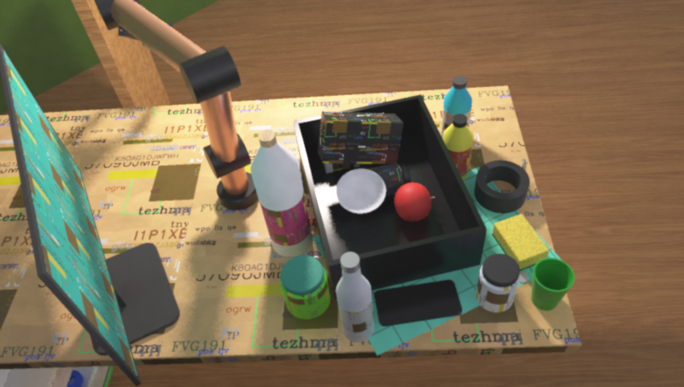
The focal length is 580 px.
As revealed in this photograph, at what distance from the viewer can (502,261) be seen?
1039 mm

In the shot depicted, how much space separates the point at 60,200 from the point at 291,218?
0.402 meters

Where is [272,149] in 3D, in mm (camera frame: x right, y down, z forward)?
(-121, -77, 1006)

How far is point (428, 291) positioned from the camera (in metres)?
1.120

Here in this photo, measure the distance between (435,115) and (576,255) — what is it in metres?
1.008

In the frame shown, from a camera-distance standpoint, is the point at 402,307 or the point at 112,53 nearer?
the point at 402,307

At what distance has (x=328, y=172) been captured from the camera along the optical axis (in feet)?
4.385

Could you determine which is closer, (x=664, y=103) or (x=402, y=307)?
(x=402, y=307)

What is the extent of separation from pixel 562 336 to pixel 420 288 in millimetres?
270

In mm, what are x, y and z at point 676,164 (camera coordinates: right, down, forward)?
(1366, -120, 2361)

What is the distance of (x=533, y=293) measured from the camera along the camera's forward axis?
3.512 feet

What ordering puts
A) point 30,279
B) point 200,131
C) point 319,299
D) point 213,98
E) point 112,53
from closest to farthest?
point 213,98 < point 319,299 < point 30,279 < point 200,131 < point 112,53

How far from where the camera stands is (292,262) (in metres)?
1.076

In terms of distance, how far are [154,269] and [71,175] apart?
0.250 metres

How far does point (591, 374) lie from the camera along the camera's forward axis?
1833mm

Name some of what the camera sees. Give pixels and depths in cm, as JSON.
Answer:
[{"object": "monitor", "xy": [78, 239], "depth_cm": 92.7}, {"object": "bowl", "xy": [360, 190], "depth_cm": 122.4}, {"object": "jar", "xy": [498, 282], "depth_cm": 101.3}]

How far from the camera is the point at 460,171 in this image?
4.193 ft

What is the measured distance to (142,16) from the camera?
1090 mm
